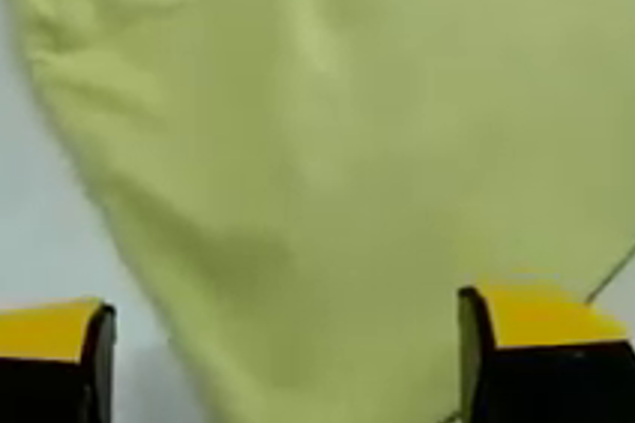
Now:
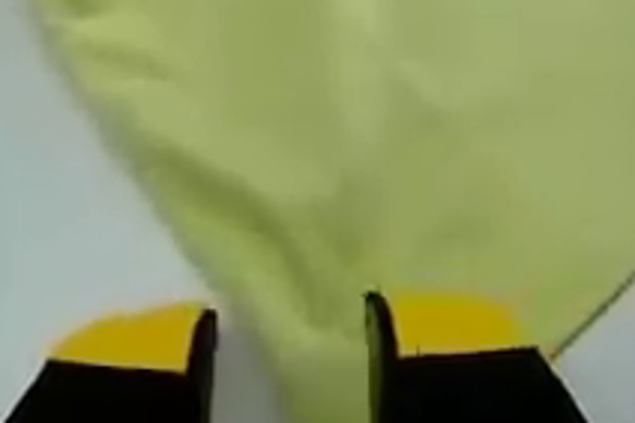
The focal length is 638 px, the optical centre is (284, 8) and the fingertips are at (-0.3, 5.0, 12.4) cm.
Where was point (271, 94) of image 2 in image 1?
[231, 138]
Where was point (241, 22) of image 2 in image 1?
[208, 69]
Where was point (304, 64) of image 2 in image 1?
[264, 111]
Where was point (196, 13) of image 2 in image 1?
[167, 57]
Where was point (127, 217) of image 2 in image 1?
[89, 244]
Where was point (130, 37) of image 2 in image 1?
[104, 76]
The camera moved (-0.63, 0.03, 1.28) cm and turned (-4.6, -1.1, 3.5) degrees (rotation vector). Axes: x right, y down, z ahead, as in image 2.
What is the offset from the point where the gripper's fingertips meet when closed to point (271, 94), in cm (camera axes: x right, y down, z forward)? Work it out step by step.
Same point in image 1: (231, 138)
Lens distortion: small
Corrected for the turn = (231, 138) rotated by (4.6, 1.1, -3.5) degrees = (250, 88)
Parallax in x = 250 − 271 = -21 px
Pixels from centre = 250 − 284 = -34 px
Depth = (focal length × move right − pixels from centre × move ahead) / parallax = (638 × (-0.63) − (-34) × 1.28) / (-21) = (-401.94 − (-43.52)) / (-21) = -358.42 / (-21) = 17.1 cm
Right of the camera = (x − centre x) × depth / focal length = (271 − 284) × 17.1 / 638 = -0.3 cm
Down from the camera = (y − centre y) × depth / focal length = (94 − 8) × 17.1 / 638 = 2.3 cm
From the fingertips = (right, down, depth) − fingertips = (-0.3, 2.3, 17.1) − (-0.3, 5.0, 12.4) = (0.0, -2.7, 4.7) cm
Would the fingertips close on that exact spot? no
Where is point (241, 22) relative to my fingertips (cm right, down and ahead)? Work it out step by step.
Same point in image 1: (208, 69)
Lens distortion: small
Corrected for the turn = (208, 69) rotated by (4.6, 1.1, -3.5) degrees = (223, 22)
Parallax in x = 223 − 241 = -18 px
Pixels from centre = 223 − 284 = -61 px
Depth = (focal length × move right − pixels from centre × move ahead) / parallax = (638 × (-0.63) − (-61) × 1.28) / (-18) = (-401.94 − (-78.08)) / (-18) = -323.86 / (-18) = 18.0 cm
Right of the camera = (x − centre x) × depth / focal length = (241 − 284) × 18.0 / 638 = -1.2 cm
Down from the camera = (y − centre y) × depth / focal length = (22 − 8) × 18.0 / 638 = 0.4 cm
From the fingertips = (right, down, depth) − fingertips = (-1.2, 0.4, 18.0) − (-0.3, 5.0, 12.4) = (-0.9, -4.6, 5.6) cm
Would the fingertips close on that exact spot? no
